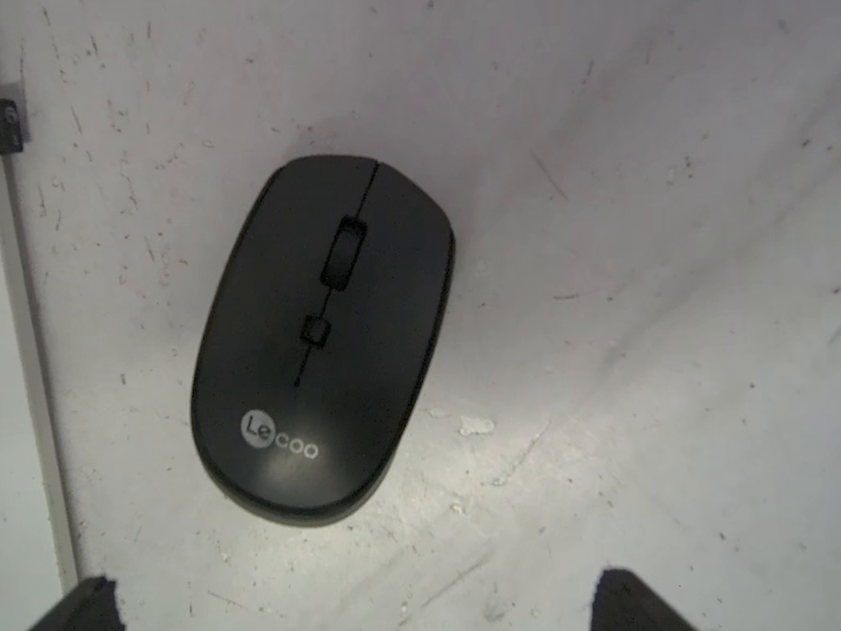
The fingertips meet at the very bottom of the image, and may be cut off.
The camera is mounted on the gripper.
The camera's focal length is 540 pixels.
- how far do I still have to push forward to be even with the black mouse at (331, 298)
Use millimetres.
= 58
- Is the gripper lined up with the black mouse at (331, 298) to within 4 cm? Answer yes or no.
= yes
